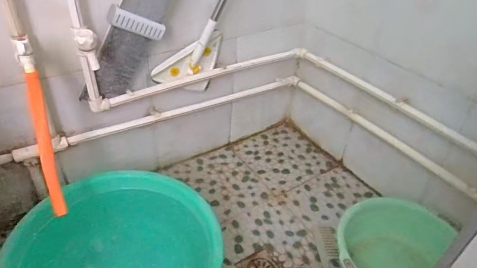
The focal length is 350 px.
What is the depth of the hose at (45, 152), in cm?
74.0
